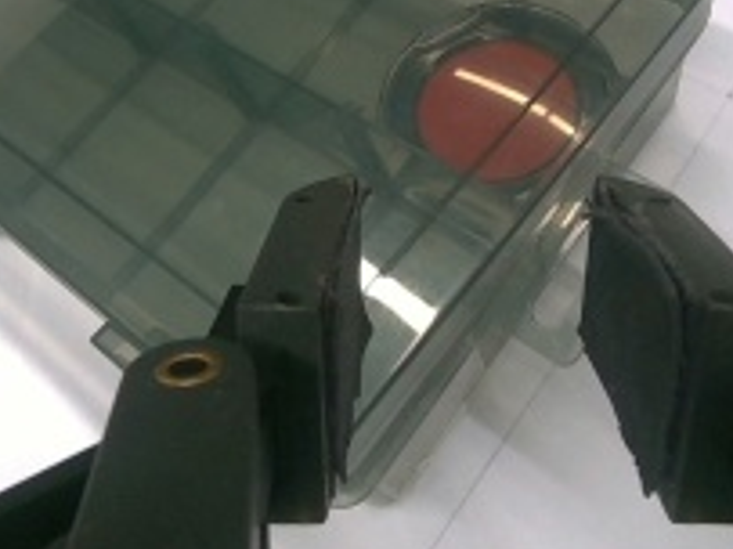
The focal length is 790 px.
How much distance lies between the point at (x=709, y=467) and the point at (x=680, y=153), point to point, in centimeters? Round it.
Roughly 13 cm
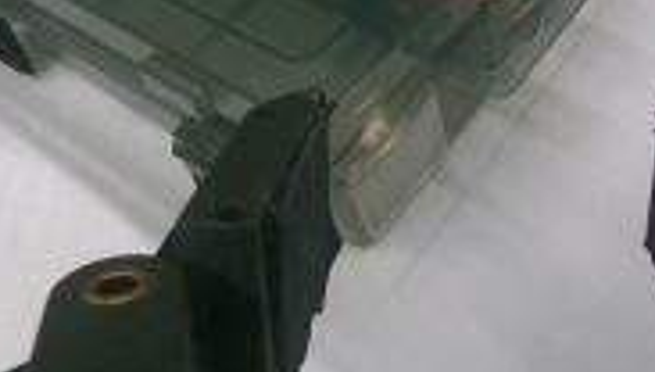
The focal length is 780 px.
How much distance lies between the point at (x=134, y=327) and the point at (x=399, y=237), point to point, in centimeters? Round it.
Roughly 14 cm
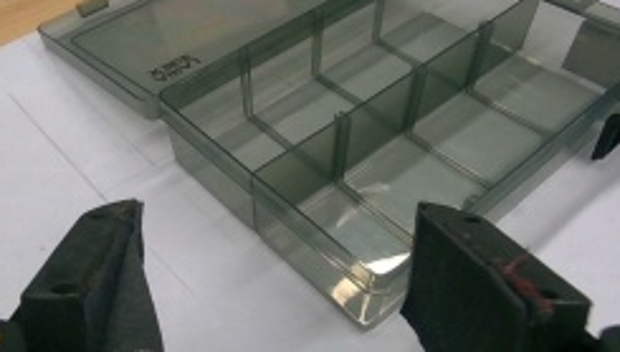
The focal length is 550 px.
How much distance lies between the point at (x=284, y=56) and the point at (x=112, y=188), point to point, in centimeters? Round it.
Roughly 11 cm
